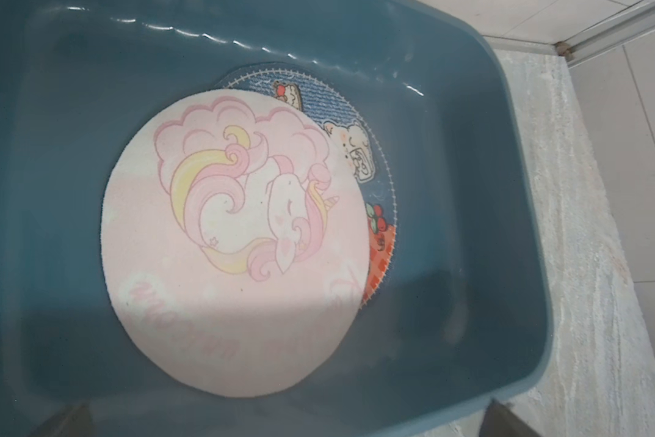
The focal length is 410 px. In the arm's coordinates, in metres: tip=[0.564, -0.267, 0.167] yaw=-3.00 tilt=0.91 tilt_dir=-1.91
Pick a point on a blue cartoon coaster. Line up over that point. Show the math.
Blue cartoon coaster: at (276, 80)
Going straight down, the gripper lands at: (151, 357)
Error right in the picture: about 0.066 m
Error up in the picture: about 0.166 m
Picture right, in the arm's axes = (cos(yaw), sin(yaw)) = (cos(-3.00), sin(-3.00)) = (-0.990, -0.141)
Picture up, in the arm's axes = (-sin(yaw), cos(yaw)) = (0.141, -0.990)
Move = error right * picture right + error up * picture up = 0.066 * (-0.990, -0.141) + 0.166 * (0.141, -0.990) = (-0.042, -0.174) m
New position = tip + move = (0.564, -0.267) + (-0.042, -0.174) = (0.522, -0.441) m
Distance to move = sqrt((-0.042)^2 + (-0.174)^2) = 0.179 m
Lined up before the move (within 0.02 m)? 0.179 >= 0.02, so no
